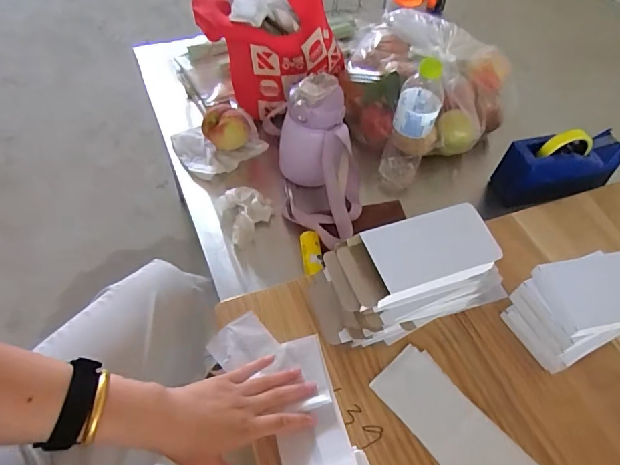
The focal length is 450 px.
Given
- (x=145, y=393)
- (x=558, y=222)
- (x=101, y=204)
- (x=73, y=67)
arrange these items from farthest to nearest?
1. (x=73, y=67)
2. (x=101, y=204)
3. (x=558, y=222)
4. (x=145, y=393)

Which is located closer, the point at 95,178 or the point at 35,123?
the point at 95,178

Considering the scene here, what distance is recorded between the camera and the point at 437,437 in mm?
492

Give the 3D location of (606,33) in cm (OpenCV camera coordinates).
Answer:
(134.0, -89.7, 203.1)

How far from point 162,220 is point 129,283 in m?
0.771

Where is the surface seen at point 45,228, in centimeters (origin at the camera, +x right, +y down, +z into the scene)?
(-73.5, -1.1, 126.1)

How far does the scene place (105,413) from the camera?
38.8 cm

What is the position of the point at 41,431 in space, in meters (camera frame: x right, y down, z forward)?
(-0.217, 0.161, 0.361)

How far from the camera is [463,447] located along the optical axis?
0.482 metres

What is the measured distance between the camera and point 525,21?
221.2 centimetres

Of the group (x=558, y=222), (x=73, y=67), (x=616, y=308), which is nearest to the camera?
(x=616, y=308)

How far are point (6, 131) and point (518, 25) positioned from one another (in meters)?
2.268

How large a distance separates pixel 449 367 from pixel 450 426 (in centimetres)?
8.3

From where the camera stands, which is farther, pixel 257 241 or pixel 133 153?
pixel 133 153

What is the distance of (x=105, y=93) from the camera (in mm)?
1761

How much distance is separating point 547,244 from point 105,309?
63.1 cm

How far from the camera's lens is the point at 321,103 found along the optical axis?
66.3 cm

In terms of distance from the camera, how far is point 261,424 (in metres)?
0.459

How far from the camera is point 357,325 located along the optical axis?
539 millimetres

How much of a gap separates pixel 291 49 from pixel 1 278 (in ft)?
3.155

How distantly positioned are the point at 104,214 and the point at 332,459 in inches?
44.76

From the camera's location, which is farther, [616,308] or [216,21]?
[216,21]

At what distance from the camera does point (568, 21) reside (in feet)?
6.915
